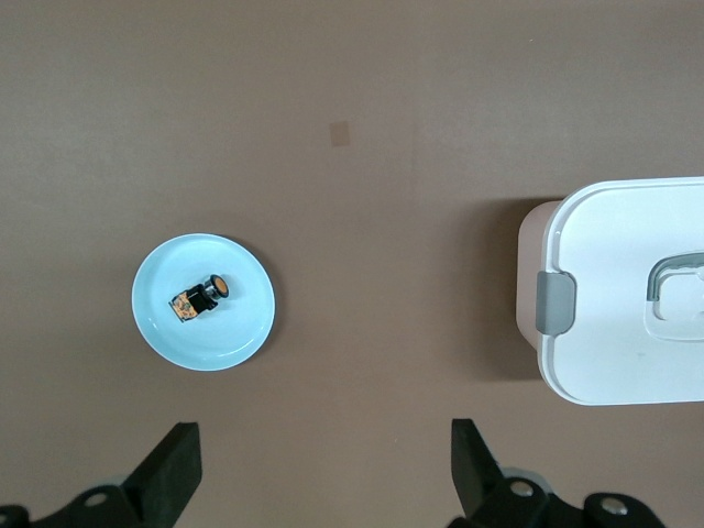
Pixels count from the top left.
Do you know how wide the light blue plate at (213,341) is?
Maybe 18.6 cm.
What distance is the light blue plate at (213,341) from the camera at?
Roughly 57.8 cm from the viewpoint.
